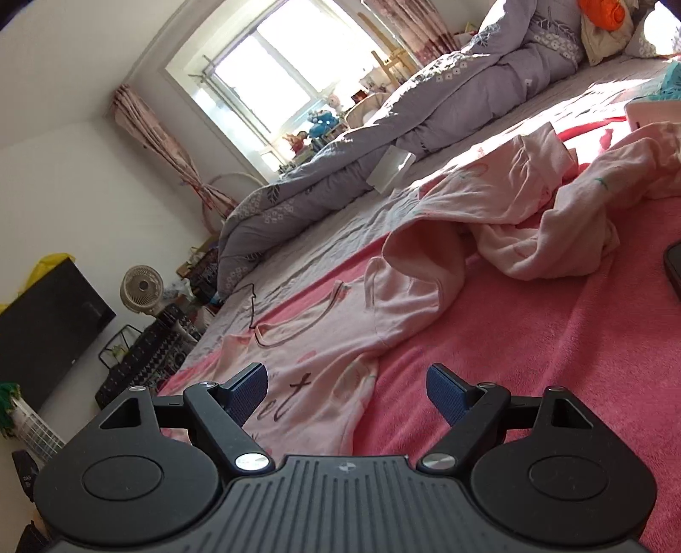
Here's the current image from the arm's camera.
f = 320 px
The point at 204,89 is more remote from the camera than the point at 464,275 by 2.257 m.
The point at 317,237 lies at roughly 0.927 m from the camera.
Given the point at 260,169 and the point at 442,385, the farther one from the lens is the point at 260,169.
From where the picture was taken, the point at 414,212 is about 0.276 m away.
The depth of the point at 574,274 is 0.180 m.
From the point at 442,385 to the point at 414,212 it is 0.198 m.
